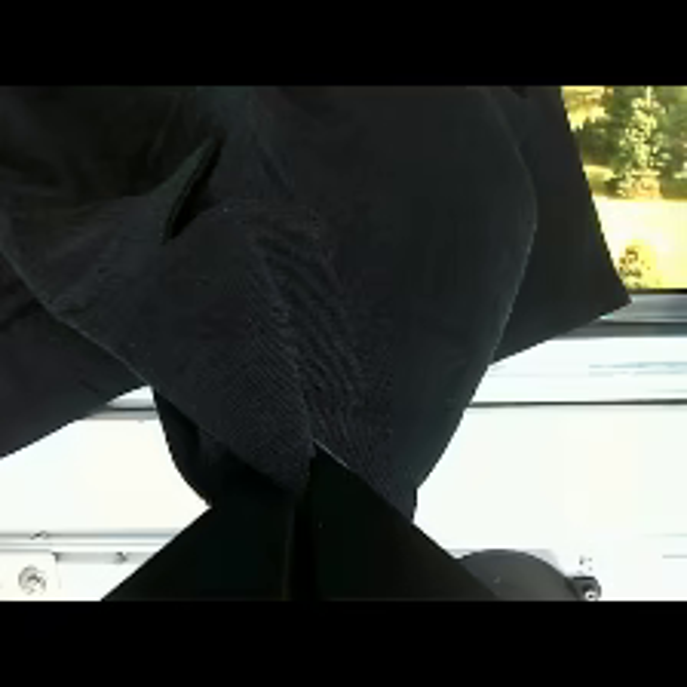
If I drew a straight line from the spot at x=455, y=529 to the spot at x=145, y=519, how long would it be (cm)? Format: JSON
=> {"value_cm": 19.9}
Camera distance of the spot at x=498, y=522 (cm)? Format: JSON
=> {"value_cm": 43.9}
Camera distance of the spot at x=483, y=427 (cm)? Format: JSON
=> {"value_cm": 42.5}
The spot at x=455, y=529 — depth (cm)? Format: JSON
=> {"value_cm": 44.2}
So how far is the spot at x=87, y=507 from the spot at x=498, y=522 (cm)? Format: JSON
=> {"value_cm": 26.5}
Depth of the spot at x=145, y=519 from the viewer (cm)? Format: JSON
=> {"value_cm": 46.0}
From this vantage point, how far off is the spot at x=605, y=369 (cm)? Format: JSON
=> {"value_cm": 41.0}
